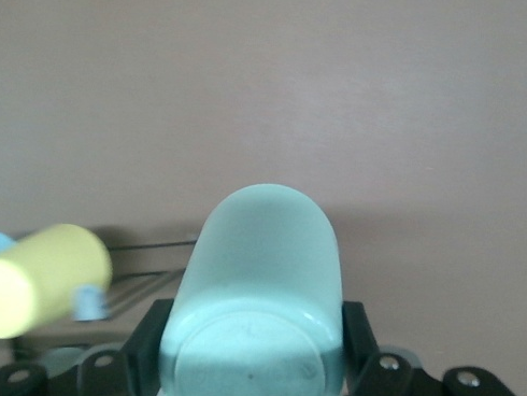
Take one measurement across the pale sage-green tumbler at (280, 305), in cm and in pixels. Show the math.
True size: about 5.1 cm
Opposite edges: (173, 305), (341, 305)
Size in the image = 341 - 173 = 168 px
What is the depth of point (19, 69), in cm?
45.1
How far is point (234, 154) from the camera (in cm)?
42.9
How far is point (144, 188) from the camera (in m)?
0.440
